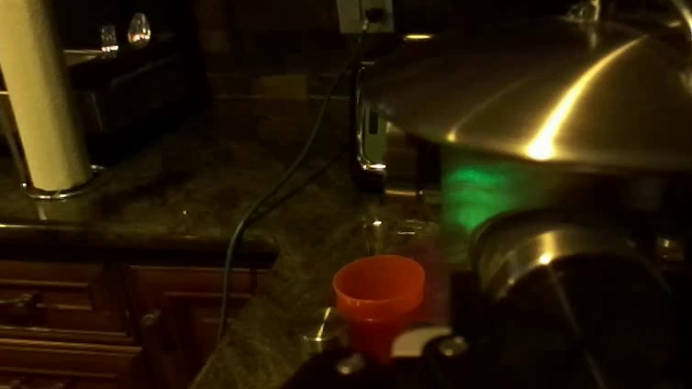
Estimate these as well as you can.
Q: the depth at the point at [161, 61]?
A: 133.4 centimeters
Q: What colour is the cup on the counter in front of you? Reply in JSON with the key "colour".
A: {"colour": "red"}
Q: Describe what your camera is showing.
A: A dimly lit kitchen counter above wooden cabinets holds a cup, a roll of paper towels and shiny metal items, with a cord running from a wall outlet.
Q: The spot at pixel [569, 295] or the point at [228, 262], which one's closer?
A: the spot at pixel [569, 295]
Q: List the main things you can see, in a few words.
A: Cup, paper towel roll, power cord, outlet, counter, cabinets, shiny metal appliance
